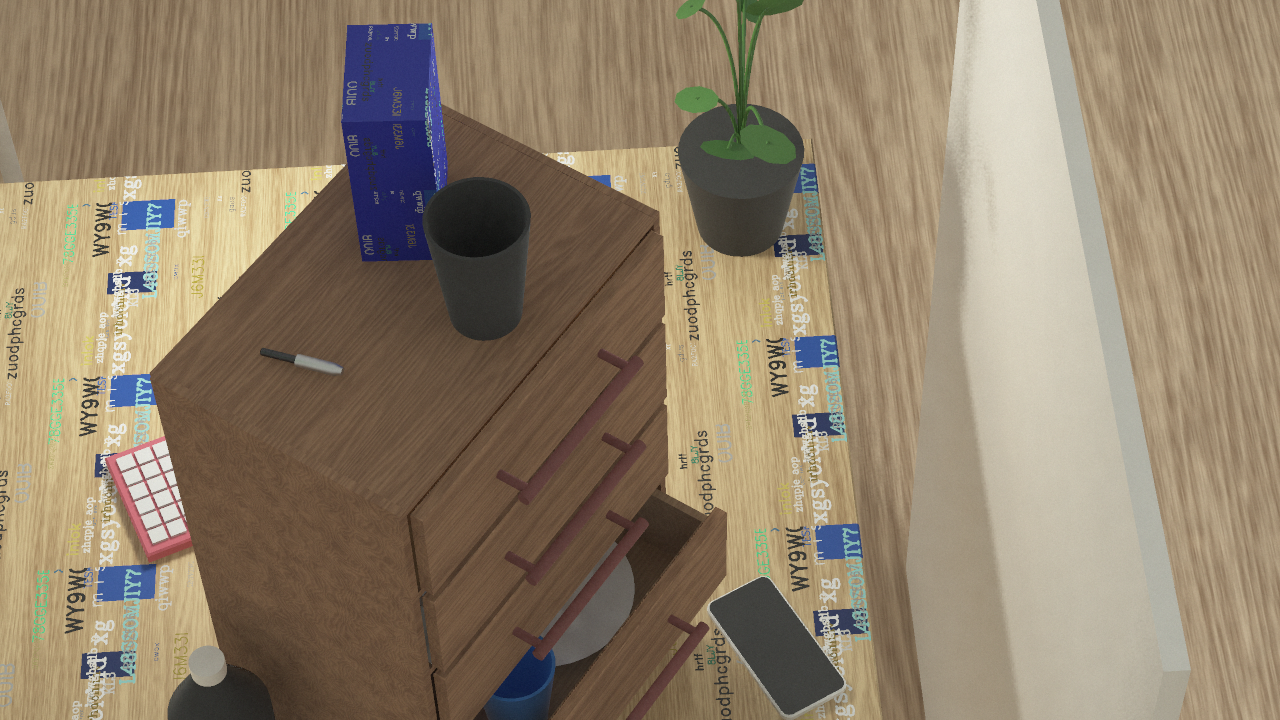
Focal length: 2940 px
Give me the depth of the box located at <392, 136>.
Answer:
approximately 221 centimeters
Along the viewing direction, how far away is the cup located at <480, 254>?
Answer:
approximately 229 centimeters
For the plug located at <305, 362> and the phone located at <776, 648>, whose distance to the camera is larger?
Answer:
the phone
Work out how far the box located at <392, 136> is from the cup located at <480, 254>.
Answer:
approximately 13 centimeters
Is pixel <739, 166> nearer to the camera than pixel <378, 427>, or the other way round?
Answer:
pixel <378, 427>
